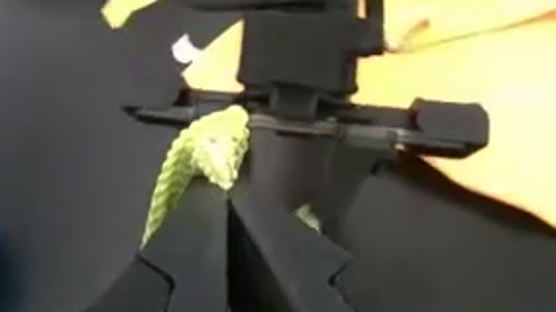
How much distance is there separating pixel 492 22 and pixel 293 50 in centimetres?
31.6

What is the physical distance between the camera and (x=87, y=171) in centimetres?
44.6

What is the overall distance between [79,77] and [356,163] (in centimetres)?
29.0

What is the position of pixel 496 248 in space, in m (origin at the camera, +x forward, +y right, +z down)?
(0.412, 0.127, 0.054)

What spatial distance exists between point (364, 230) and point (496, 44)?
217 mm

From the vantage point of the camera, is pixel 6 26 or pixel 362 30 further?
pixel 6 26

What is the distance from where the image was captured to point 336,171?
1.069 ft

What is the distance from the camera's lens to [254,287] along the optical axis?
0.09 meters

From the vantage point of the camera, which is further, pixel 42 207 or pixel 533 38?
pixel 533 38

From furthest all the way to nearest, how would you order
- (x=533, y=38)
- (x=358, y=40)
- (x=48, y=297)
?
(x=533, y=38)
(x=48, y=297)
(x=358, y=40)

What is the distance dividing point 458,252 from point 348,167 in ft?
0.40

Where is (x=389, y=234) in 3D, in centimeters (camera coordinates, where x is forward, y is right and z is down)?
(41.8, 6.6, 4.8)

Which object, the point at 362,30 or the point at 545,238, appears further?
the point at 545,238

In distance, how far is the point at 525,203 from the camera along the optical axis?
42.5 cm

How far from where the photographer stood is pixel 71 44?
1.801ft

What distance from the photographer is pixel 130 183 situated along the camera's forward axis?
0.44 m

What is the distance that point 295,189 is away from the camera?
32.4 cm

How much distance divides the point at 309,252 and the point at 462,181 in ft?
1.23

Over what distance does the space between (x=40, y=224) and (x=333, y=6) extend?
246mm

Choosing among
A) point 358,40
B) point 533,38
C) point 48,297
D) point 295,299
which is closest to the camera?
point 295,299

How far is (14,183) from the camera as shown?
0.44m

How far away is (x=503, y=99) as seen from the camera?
0.49 m

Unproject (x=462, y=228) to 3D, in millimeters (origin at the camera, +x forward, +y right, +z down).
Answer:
(422, 110, 43)
